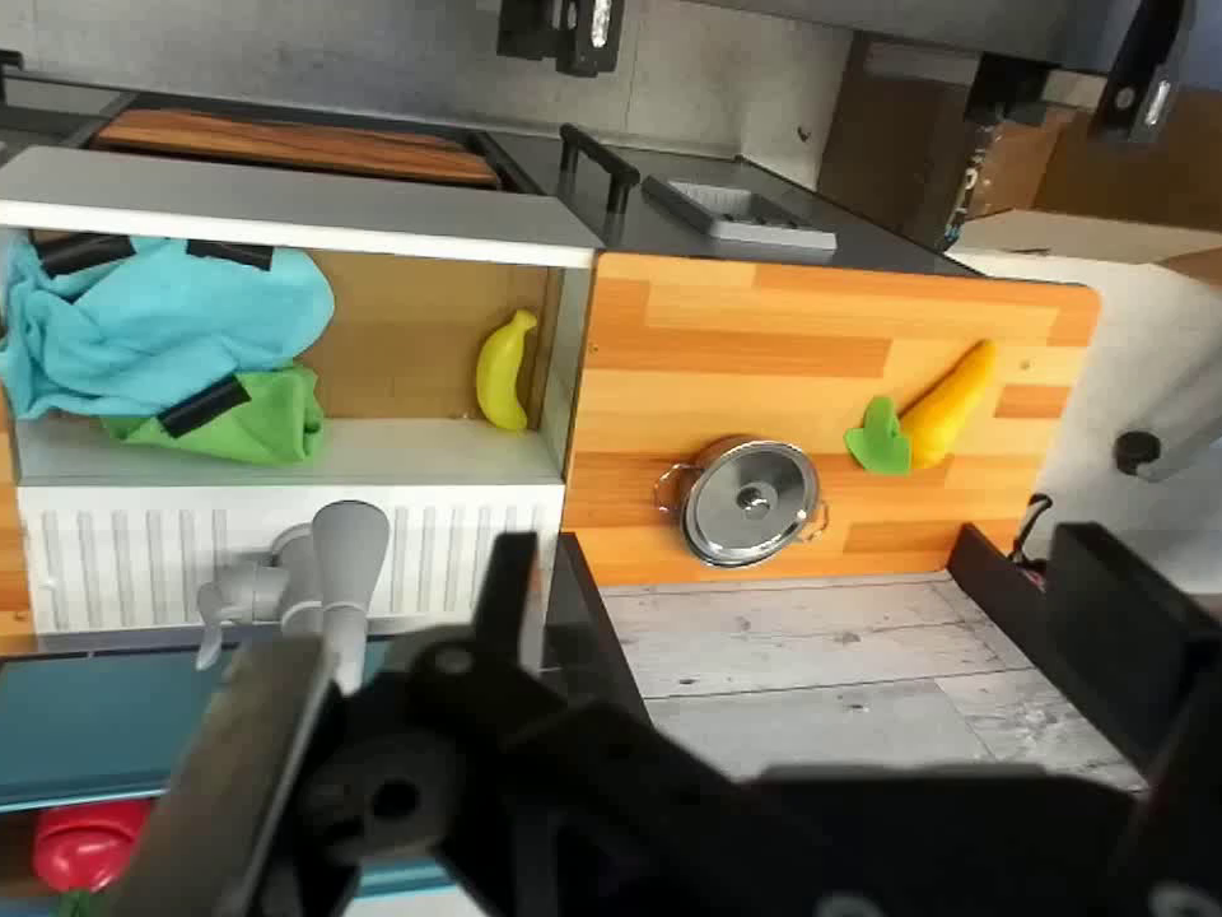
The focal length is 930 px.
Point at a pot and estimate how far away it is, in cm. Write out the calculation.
Pixel: (744, 504)
Edge pixels: (680, 528), (813, 469)
Size in pixels = √((813 - 680)² + (528 - 469)²) = 145 px
Physical size ≈ 10.5 cm
Distance = focal length × physical size / size in pixels = 930 × 10.5 / 145 = 67.3 cm
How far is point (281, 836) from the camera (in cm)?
8.6
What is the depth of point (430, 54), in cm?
102.7
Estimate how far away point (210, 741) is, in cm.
9.8
